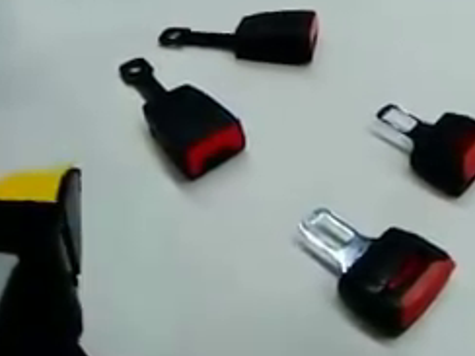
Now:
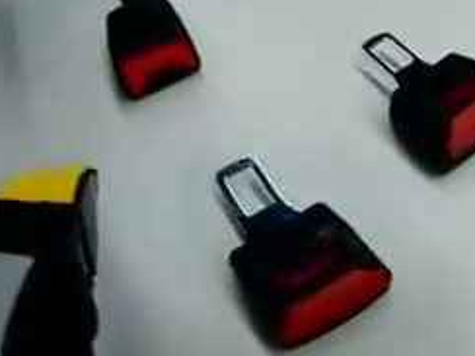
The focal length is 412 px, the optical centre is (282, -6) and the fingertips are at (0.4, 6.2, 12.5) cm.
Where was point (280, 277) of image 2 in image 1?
[384, 284]
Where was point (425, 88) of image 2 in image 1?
[435, 139]
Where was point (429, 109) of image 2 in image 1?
[445, 151]
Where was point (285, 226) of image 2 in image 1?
[371, 249]
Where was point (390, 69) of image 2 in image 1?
[401, 130]
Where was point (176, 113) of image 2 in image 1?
[233, 185]
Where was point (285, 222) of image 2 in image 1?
[368, 247]
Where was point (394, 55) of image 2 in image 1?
[400, 120]
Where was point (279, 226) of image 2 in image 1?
[366, 250]
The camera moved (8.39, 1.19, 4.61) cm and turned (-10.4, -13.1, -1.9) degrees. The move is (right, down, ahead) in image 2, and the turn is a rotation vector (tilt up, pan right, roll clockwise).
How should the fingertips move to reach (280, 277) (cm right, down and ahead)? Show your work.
Match in image 1: (384, 284)
Lens distortion: too large to triangulate
Depth ≈ 11.9 cm
Right of the camera ≈ -0.1 cm
Down from the camera ≈ 9.9 cm
Offset = (right, down, depth) - fingertips = (-0.1, 9.9, 11.9) - (0.4, 6.2, 12.5) = (-0.5, 3.7, -0.6) cm
Between the fingers? no
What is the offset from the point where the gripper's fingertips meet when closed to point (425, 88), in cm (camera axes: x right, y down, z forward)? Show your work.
Match in image 1: (435, 139)
Lens distortion: too large to triangulate
Depth ≈ 17.9 cm
Right of the camera ≈ 6.6 cm
Down from the camera ≈ 4.4 cm
Offset = (right, down, depth) - fingertips = (6.6, 4.4, 17.9) - (0.4, 6.2, 12.5) = (6.2, -1.8, 5.4) cm
Between the fingers? no
